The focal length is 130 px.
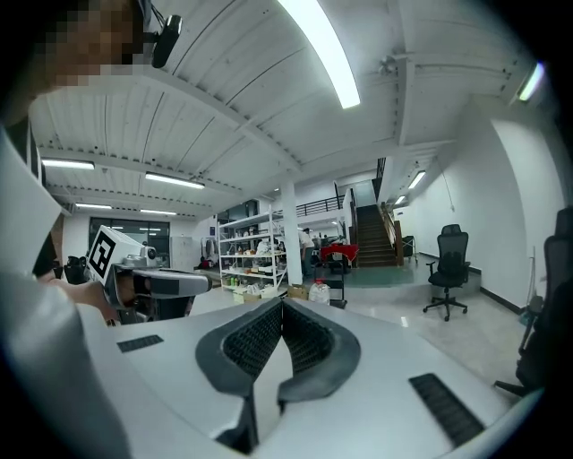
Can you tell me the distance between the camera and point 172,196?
341.6 centimetres

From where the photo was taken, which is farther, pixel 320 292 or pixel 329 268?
pixel 329 268

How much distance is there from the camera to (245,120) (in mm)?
1460

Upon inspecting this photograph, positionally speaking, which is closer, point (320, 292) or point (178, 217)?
point (320, 292)

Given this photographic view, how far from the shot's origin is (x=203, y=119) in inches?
52.35

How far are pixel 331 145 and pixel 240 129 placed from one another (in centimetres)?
162.0

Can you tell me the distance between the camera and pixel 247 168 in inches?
107.99

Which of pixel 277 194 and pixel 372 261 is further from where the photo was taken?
pixel 277 194

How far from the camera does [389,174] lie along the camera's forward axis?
9.398 feet

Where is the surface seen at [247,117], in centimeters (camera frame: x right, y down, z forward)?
(-47.8, -153.3, 145.7)

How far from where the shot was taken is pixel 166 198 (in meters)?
3.42

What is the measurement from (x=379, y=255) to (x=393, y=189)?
8.044ft

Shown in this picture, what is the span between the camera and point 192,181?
228.7cm

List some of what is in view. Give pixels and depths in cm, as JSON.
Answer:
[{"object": "jug", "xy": [320, 291], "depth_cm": 161.4}]

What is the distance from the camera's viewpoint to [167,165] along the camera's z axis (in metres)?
2.03

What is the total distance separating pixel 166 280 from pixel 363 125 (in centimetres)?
265.8

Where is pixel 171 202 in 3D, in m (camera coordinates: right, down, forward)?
(-3.779, -1.030, 3.746)

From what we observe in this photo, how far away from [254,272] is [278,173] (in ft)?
7.70
